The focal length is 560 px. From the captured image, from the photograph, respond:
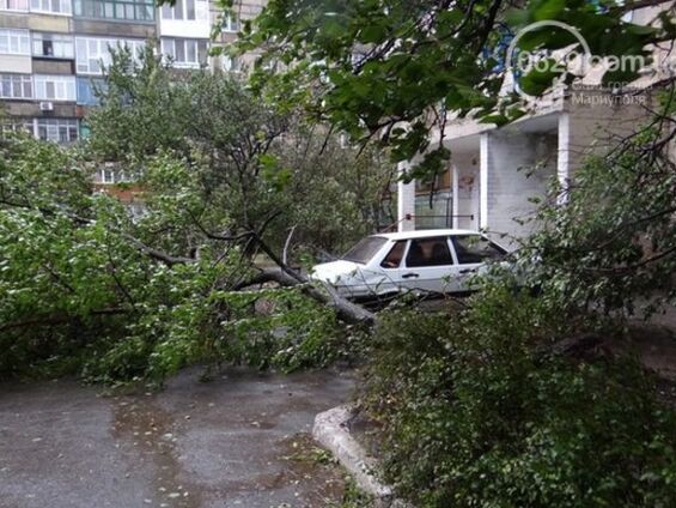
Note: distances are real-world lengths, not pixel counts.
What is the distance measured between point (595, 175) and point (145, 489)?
471 cm

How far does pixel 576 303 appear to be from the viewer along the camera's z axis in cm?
448

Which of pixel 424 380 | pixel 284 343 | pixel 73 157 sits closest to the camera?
pixel 424 380

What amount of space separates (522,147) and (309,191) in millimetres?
4980

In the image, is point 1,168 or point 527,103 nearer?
point 527,103

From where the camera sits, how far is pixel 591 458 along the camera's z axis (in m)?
2.42

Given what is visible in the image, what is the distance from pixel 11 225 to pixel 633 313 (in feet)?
20.4

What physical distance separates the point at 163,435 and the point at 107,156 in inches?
402

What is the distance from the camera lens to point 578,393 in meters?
2.75

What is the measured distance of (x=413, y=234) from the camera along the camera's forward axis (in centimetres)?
915

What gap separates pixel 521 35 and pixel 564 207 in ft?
14.5

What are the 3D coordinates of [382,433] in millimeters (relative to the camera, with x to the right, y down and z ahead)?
(293, 1186, 3722)

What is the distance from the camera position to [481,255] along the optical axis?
899 cm

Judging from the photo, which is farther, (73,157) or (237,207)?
(237,207)

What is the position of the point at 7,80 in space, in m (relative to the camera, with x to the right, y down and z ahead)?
(-16.26, -8.51, 27.15)

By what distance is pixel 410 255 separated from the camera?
29.3ft

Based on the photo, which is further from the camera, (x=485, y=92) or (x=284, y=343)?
(x=284, y=343)

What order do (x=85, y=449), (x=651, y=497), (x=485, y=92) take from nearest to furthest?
(x=651, y=497) → (x=485, y=92) → (x=85, y=449)

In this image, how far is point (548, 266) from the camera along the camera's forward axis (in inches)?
195

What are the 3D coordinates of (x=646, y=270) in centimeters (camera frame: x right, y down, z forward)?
(260, 14, 478)

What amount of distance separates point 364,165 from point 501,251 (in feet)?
18.5

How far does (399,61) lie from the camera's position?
2.35 m

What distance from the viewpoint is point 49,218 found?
6.47m
